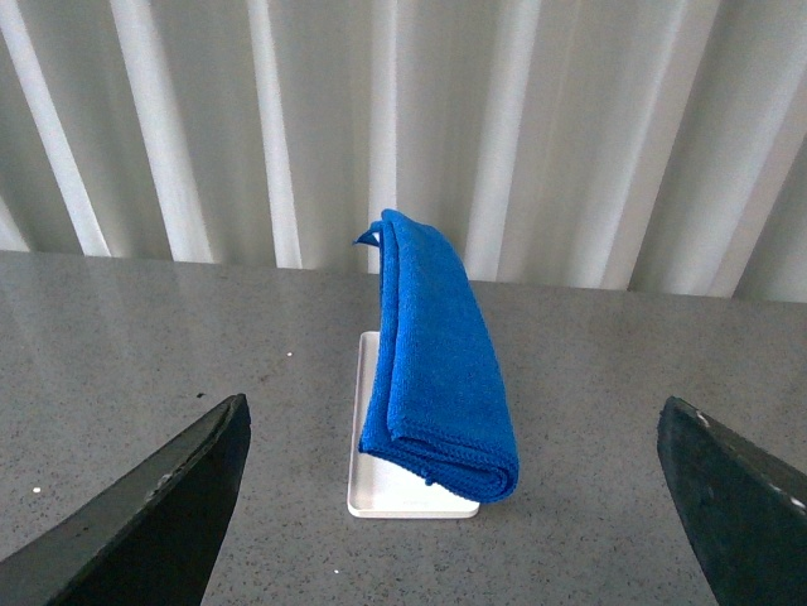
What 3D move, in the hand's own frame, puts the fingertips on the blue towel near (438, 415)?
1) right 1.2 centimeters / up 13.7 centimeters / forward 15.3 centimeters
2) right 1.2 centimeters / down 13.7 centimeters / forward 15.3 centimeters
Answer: 2) right 1.2 centimeters / down 13.7 centimeters / forward 15.3 centimeters
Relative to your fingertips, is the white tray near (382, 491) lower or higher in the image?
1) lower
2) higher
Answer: 1) lower
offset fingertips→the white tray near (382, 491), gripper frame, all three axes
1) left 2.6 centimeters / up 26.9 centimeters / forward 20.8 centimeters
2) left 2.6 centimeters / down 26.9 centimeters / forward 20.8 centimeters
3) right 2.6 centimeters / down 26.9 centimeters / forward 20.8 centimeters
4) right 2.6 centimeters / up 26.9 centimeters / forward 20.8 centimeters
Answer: 2) left 2.6 centimeters / down 26.9 centimeters / forward 20.8 centimeters
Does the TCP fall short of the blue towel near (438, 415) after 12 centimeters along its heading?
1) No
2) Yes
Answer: 2) Yes
